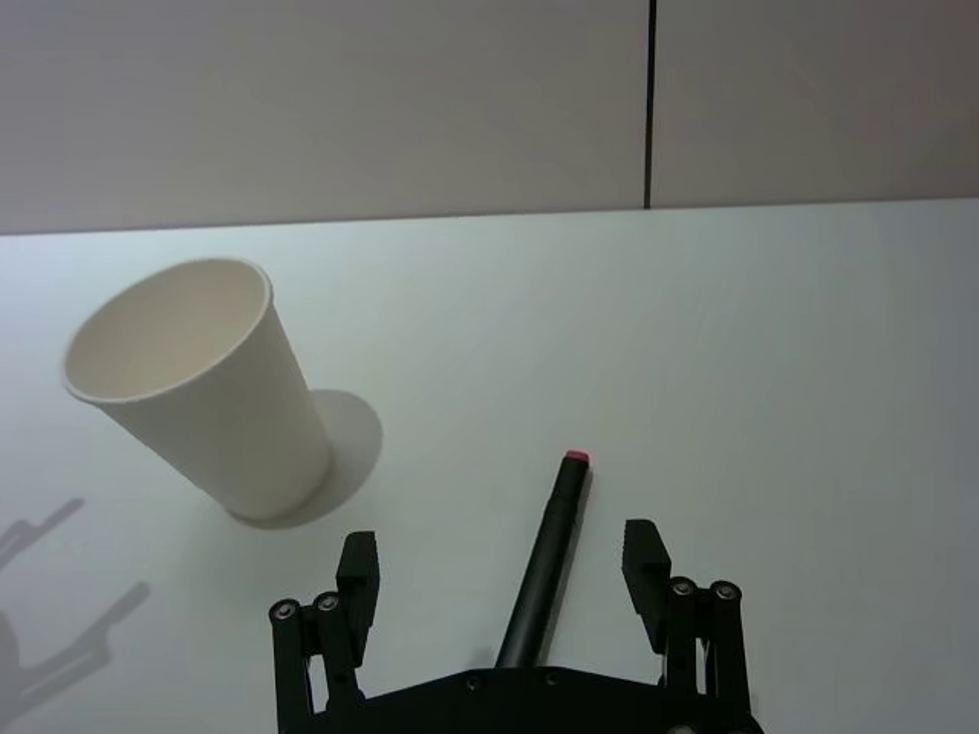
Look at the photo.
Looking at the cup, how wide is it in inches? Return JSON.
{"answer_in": 3.2}
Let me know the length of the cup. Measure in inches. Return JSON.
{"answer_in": 5.1}
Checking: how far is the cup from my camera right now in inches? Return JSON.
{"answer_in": 9.2}
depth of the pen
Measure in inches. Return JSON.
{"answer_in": 10.5}
